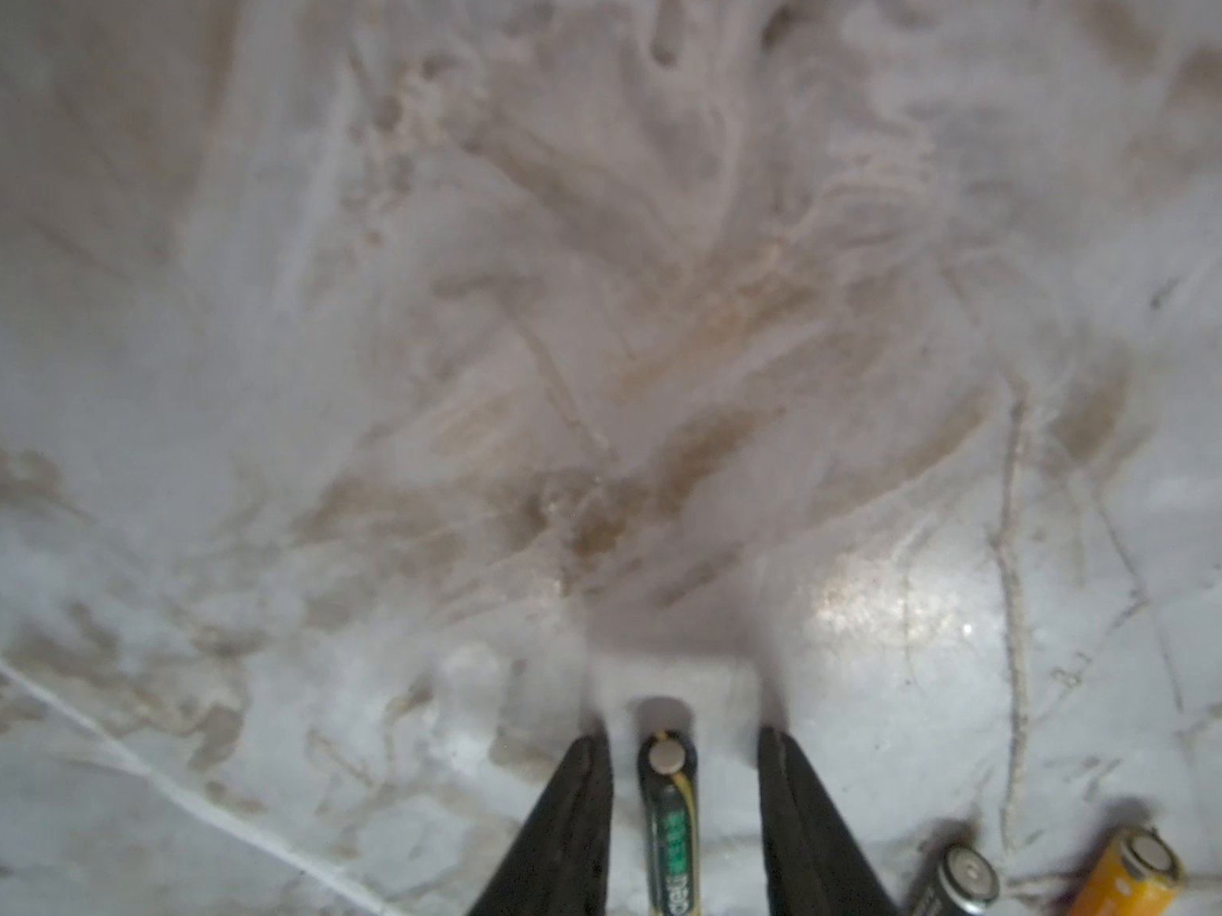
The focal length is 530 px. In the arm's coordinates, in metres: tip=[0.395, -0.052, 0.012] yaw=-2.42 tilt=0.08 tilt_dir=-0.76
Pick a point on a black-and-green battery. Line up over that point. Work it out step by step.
Black-and-green battery: at (667, 756)
Going straight down, the gripper lands at: (688, 763)
Gap right in the image ≈ -0.003 m
Gap up in the image ≈ 0.005 m
Image right, in the arm's axes = (cos(yaw), sin(yaw)) = (cos(-2.42), sin(-2.42)) = (-0.751, -0.661)
Image up, in the arm's axes = (-sin(yaw), cos(yaw)) = (0.661, -0.751)
Move = gap right × image right + gap up × image up = -0.003 × (-0.751, -0.661) + 0.005 × (0.661, -0.751) = (0.006, -0.002) m
Target = tip + move = (0.395, -0.052) + (0.006, -0.002) = (0.401, -0.054) m
Distance to move = √(0.006² + (-0.002)²) = 0.006 m
Lined up before the move (within 0.02 m)? 0.006 < 0.02, so yes
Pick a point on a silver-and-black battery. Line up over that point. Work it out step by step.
Silver-and-black battery: at (961, 888)
Going straight down, the gripper lands at: (688, 763)
Gap right in the image ≈ 0.052 m
Gap up in the image ≈ -0.024 m
Image right, in the arm's axes = (cos(yaw), sin(yaw)) = (cos(-2.42), sin(-2.42)) = (-0.751, -0.661)
Image up, in the arm's axes = (-sin(yaw), cos(yaw)) = (0.661, -0.751)
Move = gap right × image right + gap up × image up = 0.052 × (-0.751, -0.661) + (-0.024) × (0.661, -0.751) = (-0.055, -0.016) m
Target = tip + move = (0.395, -0.052) + (-0.055, -0.016) = (0.340, -0.068) m
Distance to move = √((-0.055)² + (-0.016)²) = 0.057 m
Lined up before the move (within 0.02 m)? 0.057 ≥ 0.02, so no
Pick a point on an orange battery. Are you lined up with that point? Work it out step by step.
Orange battery: at (1134, 878)
Going straight down, the gripper lands at: (688, 763)
Gap right in the image ≈ 0.082 m
Gap up in the image ≈ -0.020 m
Image right, in the arm's axes = (cos(yaw), sin(yaw)) = (cos(-2.42), sin(-2.42)) = (-0.751, -0.661)
Image up, in the arm's axes = (-sin(yaw), cos(yaw)) = (0.661, -0.751)
Move = gap right × image right + gap up × image up = 0.082 × (-0.751, -0.661) + (-0.020) × (0.661, -0.751) = (-0.075, -0.039) m
Target = tip + move = (0.395, -0.052) + (-0.075, -0.039) = (0.320, -0.091) m
Distance to move = √((-0.075)² + (-0.039)²) = 0.085 m
Lined up (within 0.02 m)? 0.085 ≥ 0.02, so no
